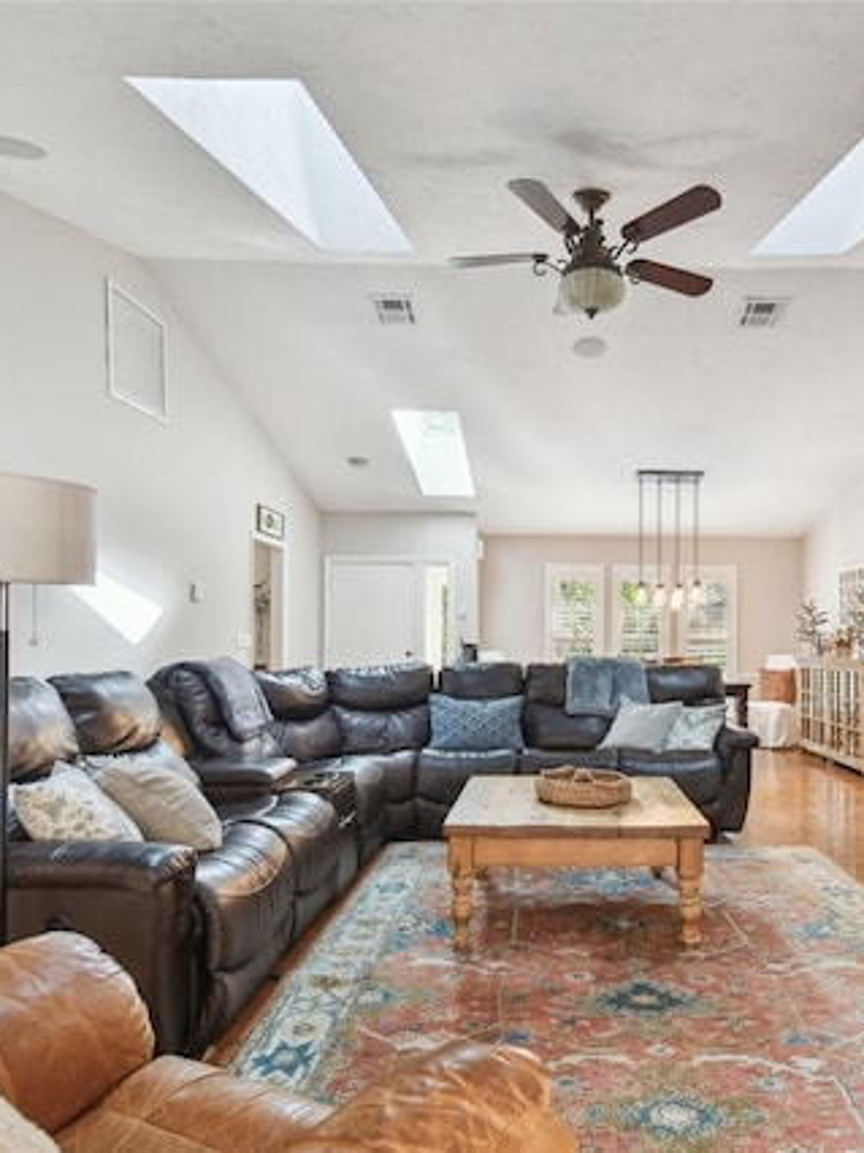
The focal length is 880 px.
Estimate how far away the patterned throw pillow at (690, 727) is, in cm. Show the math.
Endpoints: (663, 750), (725, 703)
True size ≈ 44.3 cm
Size in pixels = sqrt((725 - 663)^2 + (750 - 703)^2) = 78 px
Depth = focal length * true size / size in pixels = 880 * 44.3 / 78 = 499.8 cm
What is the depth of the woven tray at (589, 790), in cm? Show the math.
Endpoints: (535, 785), (632, 791)
True size ≈ 38.8 cm
Size in pixels = sqrt((632 - 535)^2 + (791 - 785)^2) = 97 px
Depth = focal length * true size / size in pixels = 880 * 38.8 / 97 = 352.0 cm
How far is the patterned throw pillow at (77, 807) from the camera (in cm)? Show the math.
Endpoints: (11, 790), (143, 840)
True size ≈ 41.3 cm
Size in pixels = sqrt((143 - 11)^2 + (840 - 790)^2) = 141 px
Depth = focal length * true size / size in pixels = 880 * 41.3 / 141 = 257.8 cm
